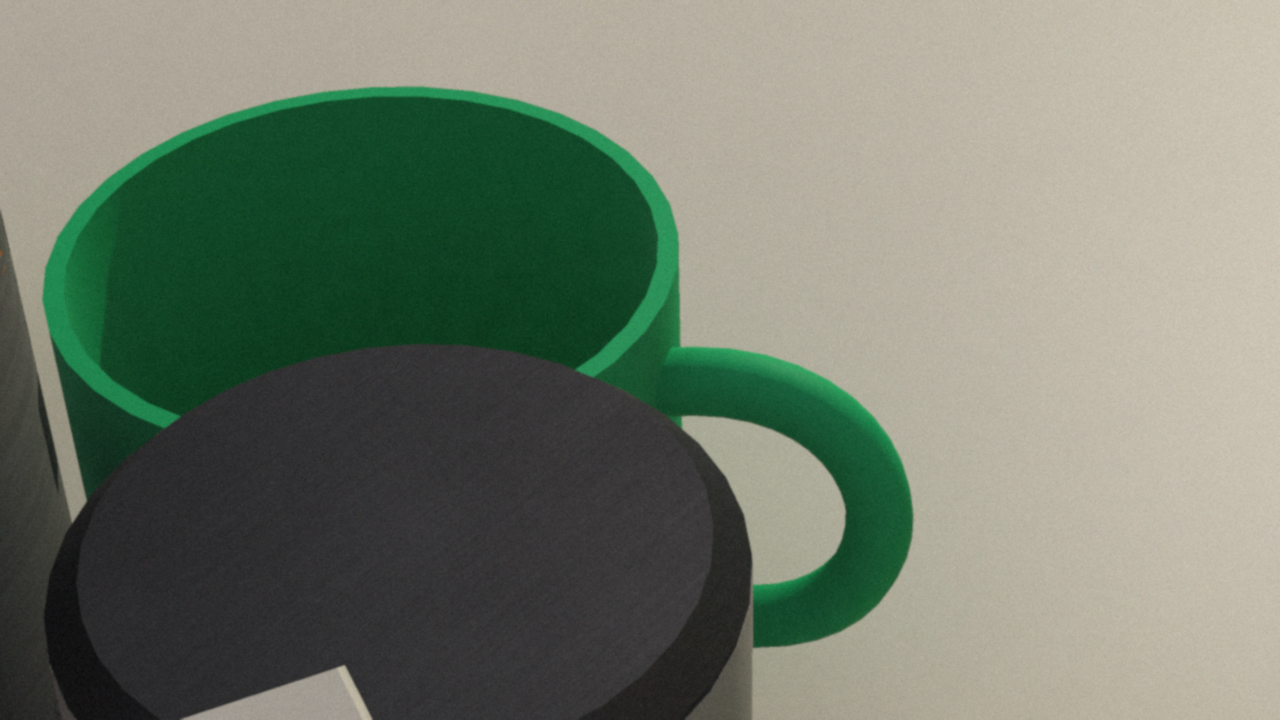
Q1. How far does the surface at (308, 645) lie from the point of view of this shot?
(1) 52.1 cm (2) 23.7 cm
A1. (2)

Q2. How far does the surface at (512, 341) lie from the point of view of this shot?
(1) 40.7 cm (2) 25.6 cm
A2. (1)

Q3. How far does the surface at (45, 358) lie from the point of view of this shot?
(1) 45.7 cm (2) 91.9 cm
A3. (1)

Q4. How far does the surface at (1149, 682) lie from the point of view of this shot?
(1) 107.8 cm (2) 38.2 cm (3) 76.3 cm (4) 54.0 cm
A4. (2)

Q5. How far does the surface at (637, 349) lie from the point of view of this shot?
(1) 55.4 cm (2) 33.1 cm (3) 92.8 cm (4) 155.4 cm
A5. (2)

